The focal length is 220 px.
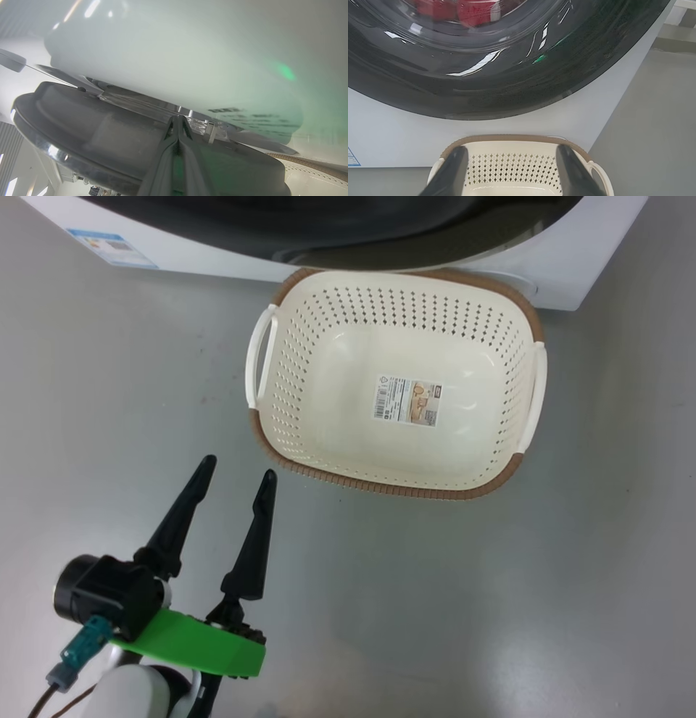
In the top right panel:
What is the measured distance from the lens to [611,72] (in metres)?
0.39

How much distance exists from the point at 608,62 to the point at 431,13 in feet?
0.91

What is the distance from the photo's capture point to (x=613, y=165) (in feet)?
2.03

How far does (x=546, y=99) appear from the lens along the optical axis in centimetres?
34.0

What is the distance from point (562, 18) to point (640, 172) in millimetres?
525

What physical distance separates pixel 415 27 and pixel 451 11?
0.07 meters

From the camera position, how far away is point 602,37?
29.7 centimetres

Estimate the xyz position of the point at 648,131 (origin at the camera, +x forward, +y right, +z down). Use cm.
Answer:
(76.4, 43.5, 11.5)

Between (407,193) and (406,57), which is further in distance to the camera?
(407,193)

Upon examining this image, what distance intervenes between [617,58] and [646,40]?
0.08m

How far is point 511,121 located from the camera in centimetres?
43.4

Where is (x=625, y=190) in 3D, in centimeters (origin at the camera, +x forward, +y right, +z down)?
(55.9, 27.1, 24.2)

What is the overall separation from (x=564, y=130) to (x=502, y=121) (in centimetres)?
13.8

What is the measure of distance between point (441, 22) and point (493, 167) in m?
0.31

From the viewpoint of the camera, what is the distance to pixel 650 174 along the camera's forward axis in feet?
2.02

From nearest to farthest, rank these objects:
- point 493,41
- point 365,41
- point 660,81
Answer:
point 365,41
point 493,41
point 660,81

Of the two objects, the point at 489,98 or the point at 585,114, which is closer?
the point at 489,98

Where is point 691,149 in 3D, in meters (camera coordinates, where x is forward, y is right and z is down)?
(0.727, 0.565, 0.169)

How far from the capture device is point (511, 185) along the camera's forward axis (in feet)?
1.68

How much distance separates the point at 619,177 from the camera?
1.942 feet

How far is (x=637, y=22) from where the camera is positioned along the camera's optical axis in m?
0.29

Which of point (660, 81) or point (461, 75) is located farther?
point (660, 81)

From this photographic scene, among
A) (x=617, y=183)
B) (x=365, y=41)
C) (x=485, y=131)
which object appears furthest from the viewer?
(x=617, y=183)
